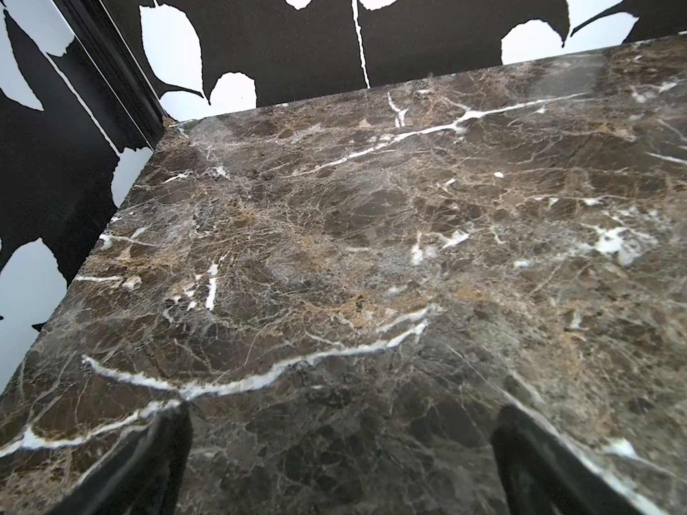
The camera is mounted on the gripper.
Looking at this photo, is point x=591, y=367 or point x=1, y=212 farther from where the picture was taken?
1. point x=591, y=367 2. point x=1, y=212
2

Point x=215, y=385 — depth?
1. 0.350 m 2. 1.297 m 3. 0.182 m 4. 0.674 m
3

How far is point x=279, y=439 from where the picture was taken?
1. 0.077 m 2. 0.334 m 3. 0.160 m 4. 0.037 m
3

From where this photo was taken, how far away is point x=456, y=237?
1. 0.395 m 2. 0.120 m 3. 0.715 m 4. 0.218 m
4

